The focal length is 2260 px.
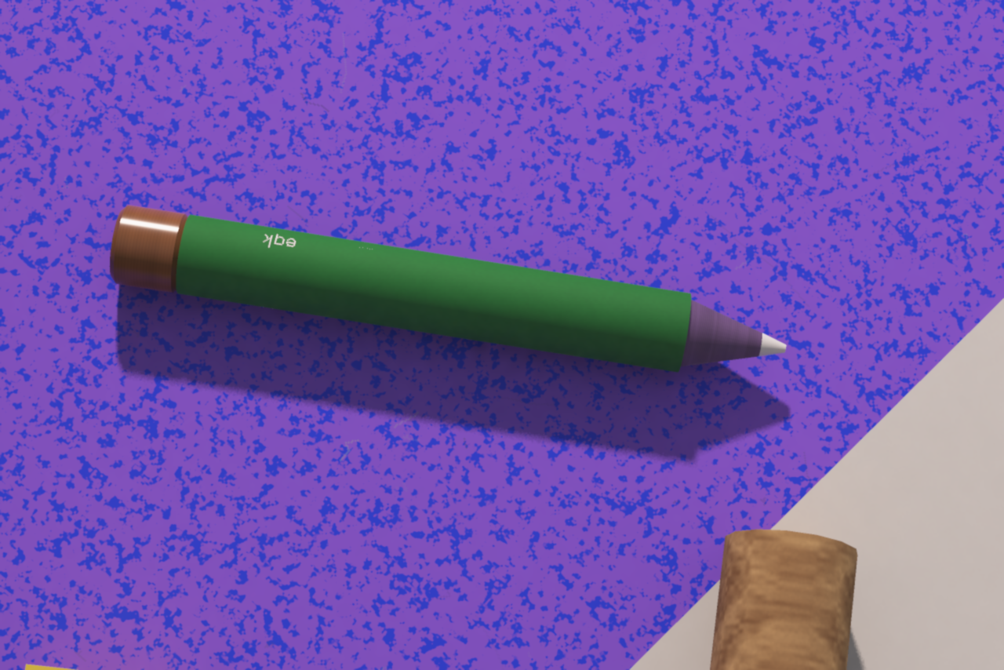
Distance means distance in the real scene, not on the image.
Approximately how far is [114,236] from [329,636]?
8.7 cm

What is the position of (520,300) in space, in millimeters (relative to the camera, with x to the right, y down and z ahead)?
(4, -7, 431)

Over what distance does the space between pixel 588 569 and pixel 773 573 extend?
0.04 m

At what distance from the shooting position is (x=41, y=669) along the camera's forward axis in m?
0.40

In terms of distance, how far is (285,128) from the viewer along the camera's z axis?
45.5 centimetres

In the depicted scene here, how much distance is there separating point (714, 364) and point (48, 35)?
15.0cm

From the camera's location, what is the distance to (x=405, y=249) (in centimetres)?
43.7

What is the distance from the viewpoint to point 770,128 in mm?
460

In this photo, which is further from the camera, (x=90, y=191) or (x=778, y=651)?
(x=90, y=191)

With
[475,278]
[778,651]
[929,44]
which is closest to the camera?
[778,651]

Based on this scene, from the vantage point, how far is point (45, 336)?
17.36 inches

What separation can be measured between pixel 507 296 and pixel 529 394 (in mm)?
22

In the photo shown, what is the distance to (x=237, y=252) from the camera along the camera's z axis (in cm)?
43.1

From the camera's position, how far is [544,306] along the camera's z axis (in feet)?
1.41

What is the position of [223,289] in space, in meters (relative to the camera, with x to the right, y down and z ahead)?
(-0.054, -0.009, 0.434)

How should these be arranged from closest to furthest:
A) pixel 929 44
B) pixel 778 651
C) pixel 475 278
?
pixel 778 651 → pixel 475 278 → pixel 929 44

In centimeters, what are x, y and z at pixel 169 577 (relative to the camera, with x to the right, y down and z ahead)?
(-6.3, 4.6, 42.9)

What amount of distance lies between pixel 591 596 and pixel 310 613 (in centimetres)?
5.4

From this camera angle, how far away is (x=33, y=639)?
424 millimetres

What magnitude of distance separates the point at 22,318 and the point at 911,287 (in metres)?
0.18

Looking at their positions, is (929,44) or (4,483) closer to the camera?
(4,483)

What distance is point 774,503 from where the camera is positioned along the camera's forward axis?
0.44 metres
